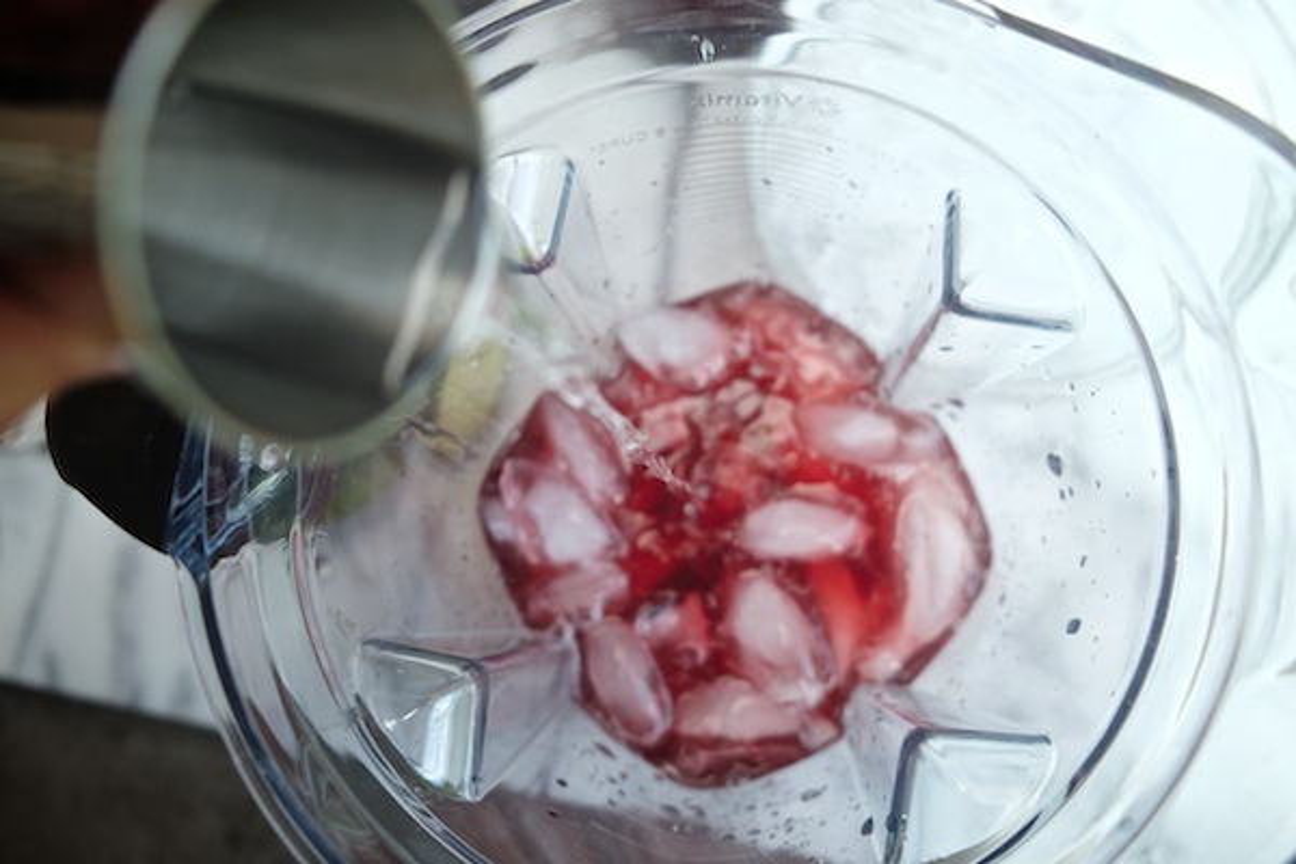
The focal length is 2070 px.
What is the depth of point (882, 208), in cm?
41.6
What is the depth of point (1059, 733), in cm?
39.0
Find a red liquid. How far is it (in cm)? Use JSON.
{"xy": [737, 536], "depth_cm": 42.9}
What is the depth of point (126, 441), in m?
0.369
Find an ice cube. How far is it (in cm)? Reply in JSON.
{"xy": [938, 551], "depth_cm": 42.0}
